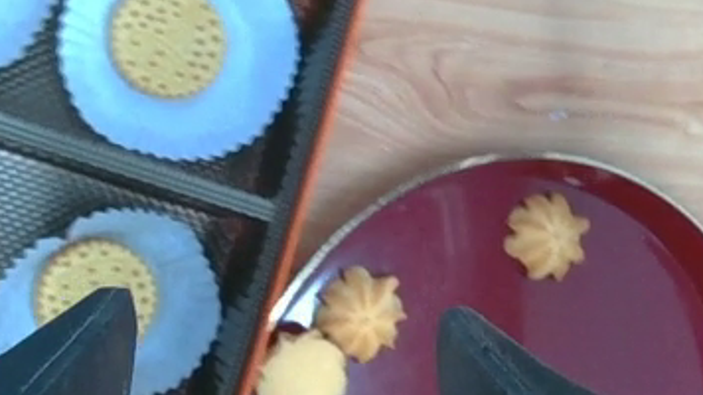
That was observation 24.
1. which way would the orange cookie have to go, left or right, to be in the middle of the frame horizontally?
Left
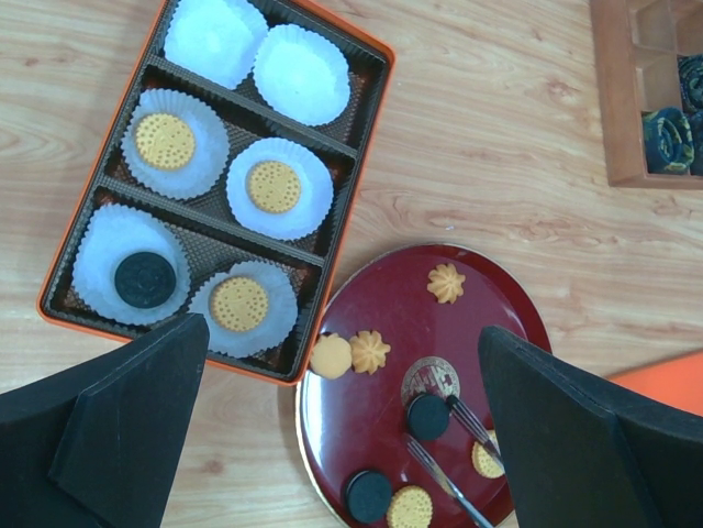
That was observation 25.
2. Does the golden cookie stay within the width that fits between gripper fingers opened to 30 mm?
No
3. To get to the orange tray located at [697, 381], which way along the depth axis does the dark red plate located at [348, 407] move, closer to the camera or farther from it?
Farther
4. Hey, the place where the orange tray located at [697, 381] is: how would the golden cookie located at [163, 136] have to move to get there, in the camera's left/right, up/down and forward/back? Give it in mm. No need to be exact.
Right: 641 mm, down: 266 mm, forward: 258 mm
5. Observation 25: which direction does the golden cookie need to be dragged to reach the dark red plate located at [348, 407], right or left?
Right
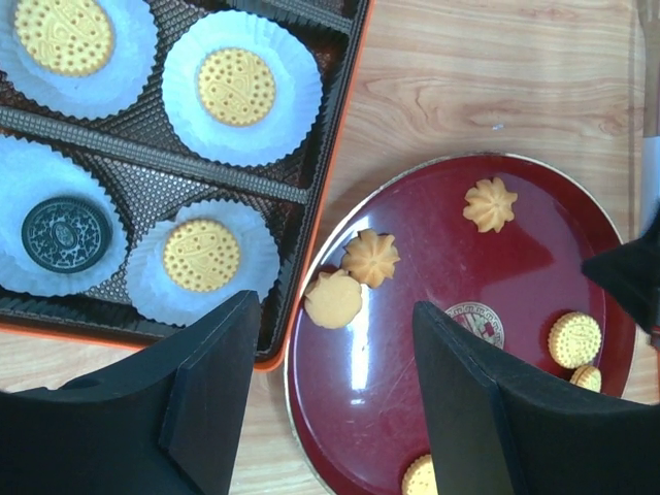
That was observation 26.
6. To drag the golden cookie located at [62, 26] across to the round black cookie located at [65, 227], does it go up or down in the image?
Down
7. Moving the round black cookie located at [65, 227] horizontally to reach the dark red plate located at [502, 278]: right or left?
Right
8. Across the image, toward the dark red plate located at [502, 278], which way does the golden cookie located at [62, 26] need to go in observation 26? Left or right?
Right
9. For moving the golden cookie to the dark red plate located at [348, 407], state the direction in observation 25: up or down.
Down
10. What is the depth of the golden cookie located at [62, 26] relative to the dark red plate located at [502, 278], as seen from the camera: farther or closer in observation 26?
Closer
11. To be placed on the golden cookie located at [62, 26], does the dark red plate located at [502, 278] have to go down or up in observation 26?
Up
